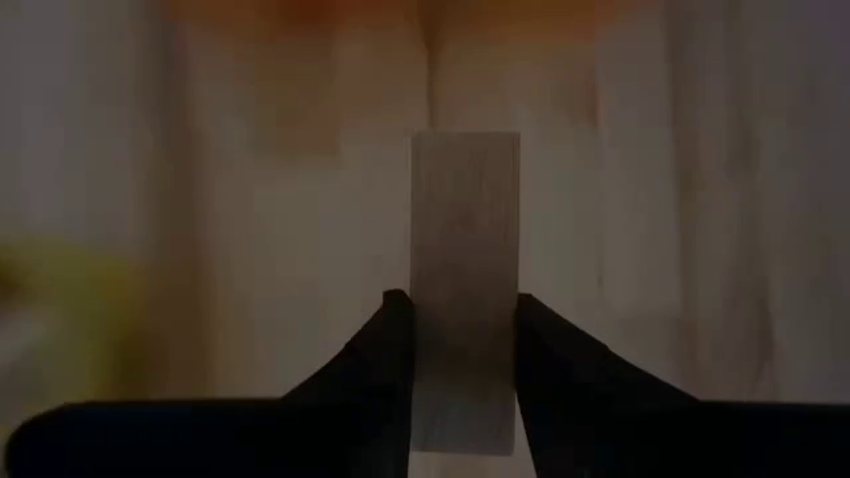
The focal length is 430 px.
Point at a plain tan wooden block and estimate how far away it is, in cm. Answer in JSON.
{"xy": [465, 227], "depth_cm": 10.9}
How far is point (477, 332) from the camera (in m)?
0.109
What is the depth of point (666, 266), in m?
0.228
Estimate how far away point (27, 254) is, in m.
0.198
